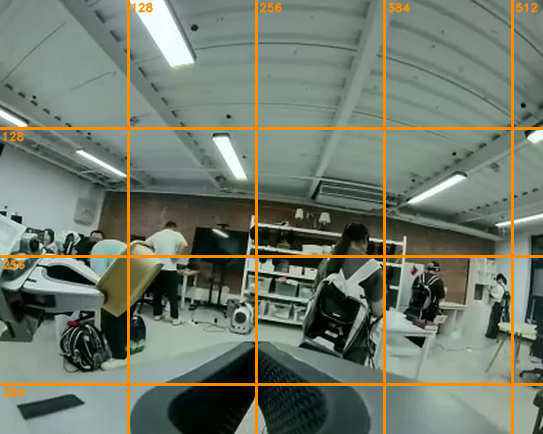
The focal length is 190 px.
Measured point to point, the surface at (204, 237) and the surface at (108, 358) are 3.2 meters apart.
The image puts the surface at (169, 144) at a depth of 3.3 meters.
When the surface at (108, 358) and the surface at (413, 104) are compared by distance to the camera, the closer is the surface at (108, 358).
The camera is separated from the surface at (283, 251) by 3.8 meters.
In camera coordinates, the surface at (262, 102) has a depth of 2.2 meters.
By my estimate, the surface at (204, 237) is 4.2 meters from the camera.
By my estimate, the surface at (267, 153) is 3.4 meters from the camera.
